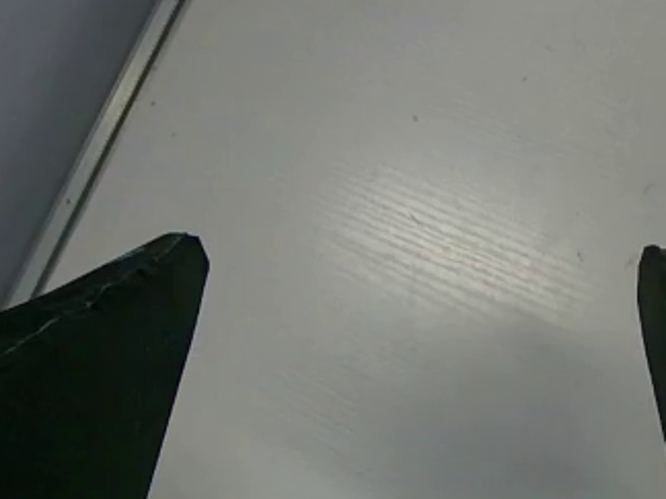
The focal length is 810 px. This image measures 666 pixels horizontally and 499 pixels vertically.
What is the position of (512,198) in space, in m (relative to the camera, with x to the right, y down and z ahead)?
(0.097, -0.028, 0.428)

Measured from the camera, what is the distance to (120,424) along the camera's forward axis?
12.4cm

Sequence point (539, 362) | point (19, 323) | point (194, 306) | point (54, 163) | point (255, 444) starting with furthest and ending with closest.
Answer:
point (54, 163), point (255, 444), point (539, 362), point (194, 306), point (19, 323)

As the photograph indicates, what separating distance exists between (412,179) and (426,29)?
0.284ft

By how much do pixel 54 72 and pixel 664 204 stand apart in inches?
13.84

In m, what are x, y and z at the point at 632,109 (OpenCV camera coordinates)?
(0.162, -0.075, 0.418)

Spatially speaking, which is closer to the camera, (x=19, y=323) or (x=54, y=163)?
(x=19, y=323)

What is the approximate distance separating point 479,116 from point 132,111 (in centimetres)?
20.0

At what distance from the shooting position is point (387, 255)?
44.0cm

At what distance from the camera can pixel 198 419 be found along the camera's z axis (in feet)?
1.490

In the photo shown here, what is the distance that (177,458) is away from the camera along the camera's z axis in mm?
455

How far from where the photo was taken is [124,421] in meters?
0.125

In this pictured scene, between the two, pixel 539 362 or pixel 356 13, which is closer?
pixel 539 362

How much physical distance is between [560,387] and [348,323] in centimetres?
11.6

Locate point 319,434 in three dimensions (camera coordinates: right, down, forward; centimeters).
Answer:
(-0.5, 9.6, 44.0)

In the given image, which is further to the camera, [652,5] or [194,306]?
[652,5]

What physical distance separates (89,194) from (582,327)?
285 mm

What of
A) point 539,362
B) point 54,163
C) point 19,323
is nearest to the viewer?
point 19,323

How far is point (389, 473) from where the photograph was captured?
0.430 meters

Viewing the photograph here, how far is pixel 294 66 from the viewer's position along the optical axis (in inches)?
18.12

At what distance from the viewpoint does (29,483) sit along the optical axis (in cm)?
9.9

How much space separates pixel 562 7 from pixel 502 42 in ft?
0.129

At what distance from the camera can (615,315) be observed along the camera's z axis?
41.1 cm
